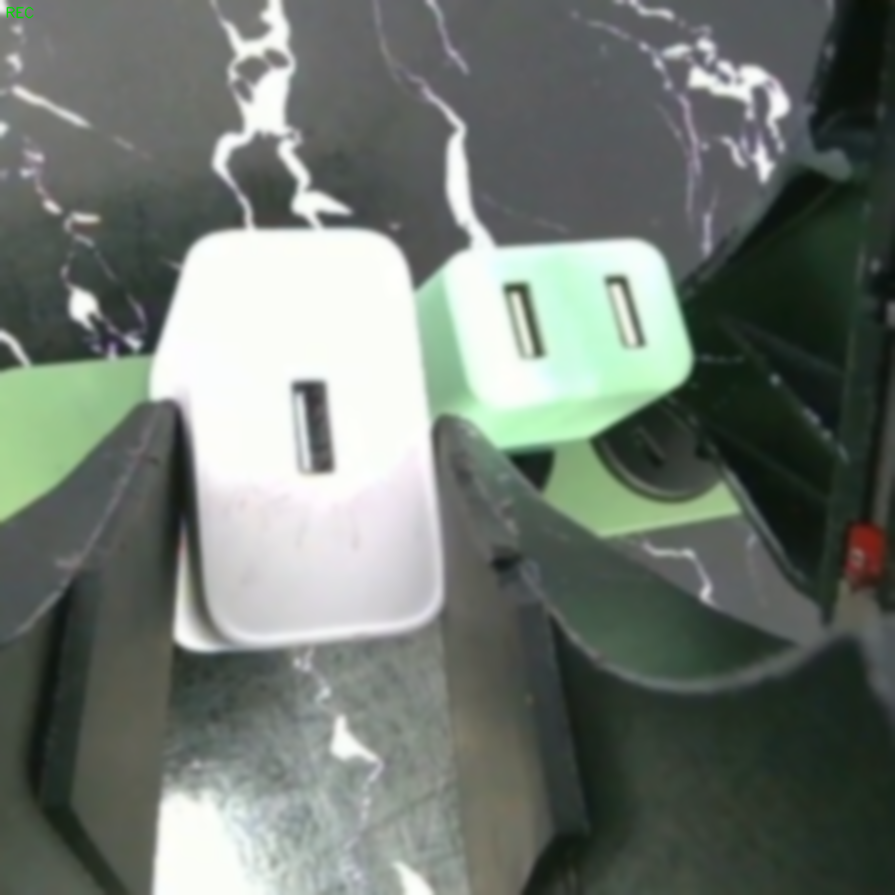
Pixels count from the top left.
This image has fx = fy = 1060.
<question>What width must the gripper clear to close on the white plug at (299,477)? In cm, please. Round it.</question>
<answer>3 cm</answer>
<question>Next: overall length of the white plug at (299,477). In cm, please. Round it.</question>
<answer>6 cm</answer>
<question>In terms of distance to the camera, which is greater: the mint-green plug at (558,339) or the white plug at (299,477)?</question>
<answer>the mint-green plug</answer>
